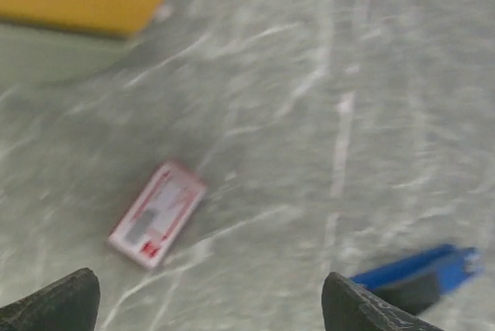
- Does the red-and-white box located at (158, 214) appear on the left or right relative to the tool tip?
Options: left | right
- left
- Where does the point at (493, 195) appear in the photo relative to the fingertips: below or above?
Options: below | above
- above
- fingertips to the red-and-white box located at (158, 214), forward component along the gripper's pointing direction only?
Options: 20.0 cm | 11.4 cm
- 11.4 cm
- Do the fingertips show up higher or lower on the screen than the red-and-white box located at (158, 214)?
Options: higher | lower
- lower
